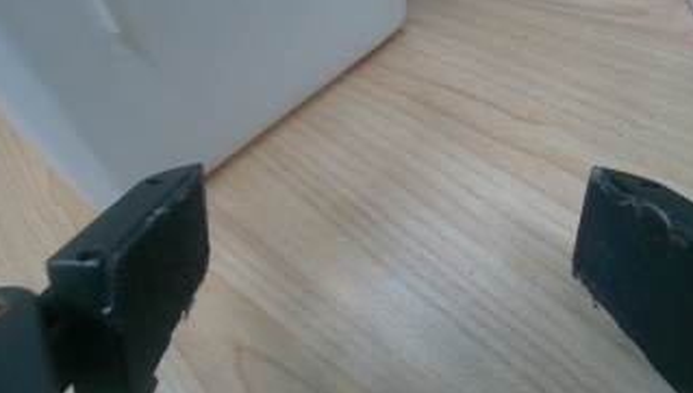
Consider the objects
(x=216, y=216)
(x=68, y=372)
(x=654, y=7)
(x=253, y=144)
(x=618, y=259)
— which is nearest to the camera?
(x=68, y=372)

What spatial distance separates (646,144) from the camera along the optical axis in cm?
16.3

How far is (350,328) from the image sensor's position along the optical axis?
13.2 centimetres

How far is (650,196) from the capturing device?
7.9 cm

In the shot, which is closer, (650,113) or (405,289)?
(405,289)

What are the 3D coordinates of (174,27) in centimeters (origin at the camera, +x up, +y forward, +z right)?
(4.7, 12.8, -4.7)

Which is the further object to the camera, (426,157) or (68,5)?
(426,157)

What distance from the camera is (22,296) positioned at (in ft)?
0.20

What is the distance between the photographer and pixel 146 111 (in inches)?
5.33

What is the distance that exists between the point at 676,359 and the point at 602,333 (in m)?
0.05

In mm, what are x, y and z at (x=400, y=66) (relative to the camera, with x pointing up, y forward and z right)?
(57, 205, 24)

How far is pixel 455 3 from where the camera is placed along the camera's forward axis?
23.3cm

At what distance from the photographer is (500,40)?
0.688 ft

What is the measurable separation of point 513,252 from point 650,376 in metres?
0.04

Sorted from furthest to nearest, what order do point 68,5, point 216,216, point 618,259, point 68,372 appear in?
point 216,216 → point 68,5 → point 618,259 → point 68,372

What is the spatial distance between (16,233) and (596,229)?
181mm

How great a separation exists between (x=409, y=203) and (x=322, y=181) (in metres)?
0.03

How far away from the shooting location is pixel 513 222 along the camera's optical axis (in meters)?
0.15

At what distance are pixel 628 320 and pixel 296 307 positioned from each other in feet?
0.28

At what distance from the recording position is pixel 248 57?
154 millimetres

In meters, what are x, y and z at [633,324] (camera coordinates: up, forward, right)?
(-0.022, 0.082, 0.049)

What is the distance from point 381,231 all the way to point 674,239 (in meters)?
0.09

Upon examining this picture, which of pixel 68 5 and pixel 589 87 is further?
pixel 589 87
